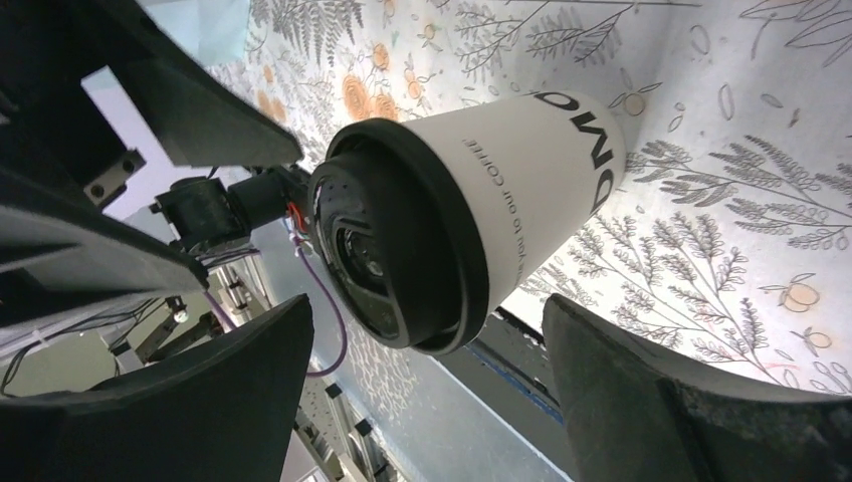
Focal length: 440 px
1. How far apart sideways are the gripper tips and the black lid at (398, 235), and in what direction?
0.9 cm to the left
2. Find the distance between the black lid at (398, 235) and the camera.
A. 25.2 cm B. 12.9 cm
B.
